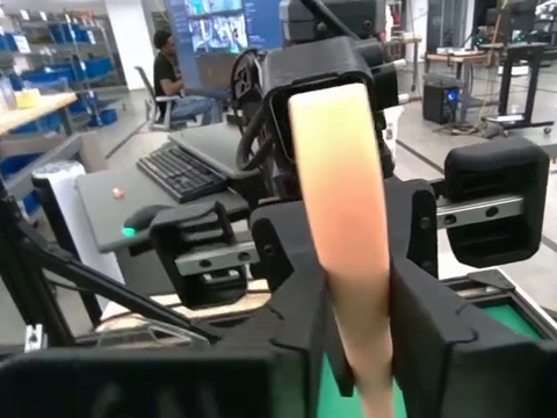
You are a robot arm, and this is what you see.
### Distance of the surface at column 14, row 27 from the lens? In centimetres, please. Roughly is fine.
424 cm

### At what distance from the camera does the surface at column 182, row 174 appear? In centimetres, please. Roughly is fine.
112 cm

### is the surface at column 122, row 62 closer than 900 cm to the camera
Yes

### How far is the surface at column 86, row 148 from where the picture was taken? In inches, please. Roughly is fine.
104 in

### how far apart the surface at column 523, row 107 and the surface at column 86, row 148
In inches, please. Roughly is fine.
171 in

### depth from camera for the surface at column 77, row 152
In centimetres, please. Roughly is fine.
254 cm

